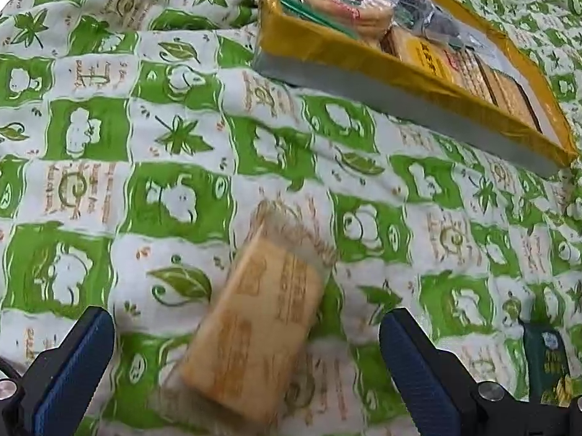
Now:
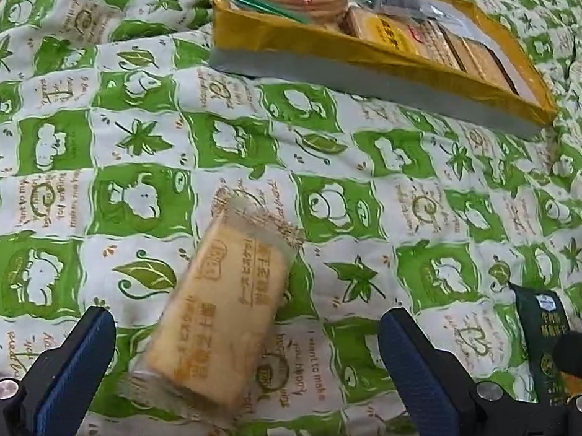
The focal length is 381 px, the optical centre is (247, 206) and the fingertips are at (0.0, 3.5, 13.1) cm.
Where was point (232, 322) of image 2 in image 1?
[268, 340]
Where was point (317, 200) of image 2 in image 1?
[351, 221]
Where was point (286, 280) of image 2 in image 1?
[320, 299]
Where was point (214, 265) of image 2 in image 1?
[253, 280]
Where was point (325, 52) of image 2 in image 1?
[370, 70]
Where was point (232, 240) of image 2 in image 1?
[272, 256]
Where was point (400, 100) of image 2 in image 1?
[433, 126]
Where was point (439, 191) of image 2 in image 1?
[465, 222]
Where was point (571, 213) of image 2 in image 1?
[581, 256]
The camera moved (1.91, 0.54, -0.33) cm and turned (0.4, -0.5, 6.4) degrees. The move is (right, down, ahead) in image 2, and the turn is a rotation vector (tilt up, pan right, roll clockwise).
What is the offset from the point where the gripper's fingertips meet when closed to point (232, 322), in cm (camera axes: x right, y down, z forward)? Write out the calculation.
In image 1: (268, 340)
Lens distortion: small
Without the rotation = (268, 340) rotated by (-0.4, 0.5, -6.4) degrees = (286, 340)
Shift in x = 286 − 232 = 54 px
Pixels from centre = 286 − 247 = 39 px
Depth = (focal length × move right − pixels from centre × move ahead) / shift = (381 × 1.91 − 39 × (-0.33)) / 54 = (727.71 − (-12.87)) / 54 = 740.58 / 54 = 13.7 cm
Right of the camera = (x − centre x) × depth / focal length = (232 − 247) × 13.7 / 381 = -0.5 cm
Down from the camera = (y − centre y) × depth / focal length = (322 − 206) × 13.7 / 381 = 4.2 cm
Offset = (right, down, depth) − fingertips = (-0.5, 4.2, 13.7) − (0.0, 3.5, 13.1) = (-0.5, 0.7, 0.6) cm
Between the fingers? maybe
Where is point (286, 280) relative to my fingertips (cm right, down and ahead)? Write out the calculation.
In image 1: (320, 299)
Lens distortion: small
Without the rotation = (320, 299) rotated by (-0.4, 0.5, -6.4) degrees = (334, 293)
Shift in x = 334 − 286 = 48 px
Pixels from centre = 334 − 247 = 87 px
Depth = (focal length × move right − pixels from centre × move ahead) / shift = (381 × 1.91 − 87 × (-0.33)) / 48 = (727.71 − (-28.71)) / 48 = 756.42 / 48 = 15.8 cm
Right of the camera = (x − centre x) × depth / focal length = (286 − 247) × 15.8 / 381 = 1.6 cm
Down from the camera = (y − centre y) × depth / focal length = (280 − 206) × 15.8 / 381 = 3.1 cm
Offset = (right, down, depth) − fingertips = (1.6, 3.1, 15.8) − (0.0, 3.5, 13.1) = (1.6, -0.4, 2.7) cm
Between the fingers? no
